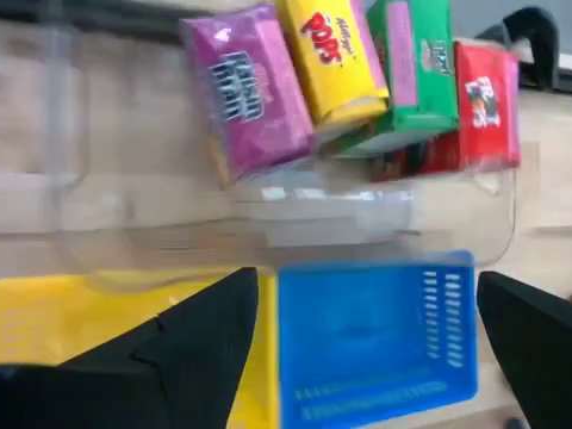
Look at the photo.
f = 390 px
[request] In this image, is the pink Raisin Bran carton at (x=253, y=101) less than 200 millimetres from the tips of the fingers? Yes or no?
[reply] Yes.
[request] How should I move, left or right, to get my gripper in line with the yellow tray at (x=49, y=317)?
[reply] Left.
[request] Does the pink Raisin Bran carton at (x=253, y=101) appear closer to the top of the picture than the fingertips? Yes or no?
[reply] Yes.
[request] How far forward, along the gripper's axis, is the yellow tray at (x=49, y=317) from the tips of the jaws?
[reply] About 106 millimetres.
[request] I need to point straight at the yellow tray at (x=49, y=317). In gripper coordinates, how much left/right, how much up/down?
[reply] Left by 189 millimetres, down by 84 millimetres.
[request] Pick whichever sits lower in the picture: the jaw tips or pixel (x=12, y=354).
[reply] Pixel (x=12, y=354).
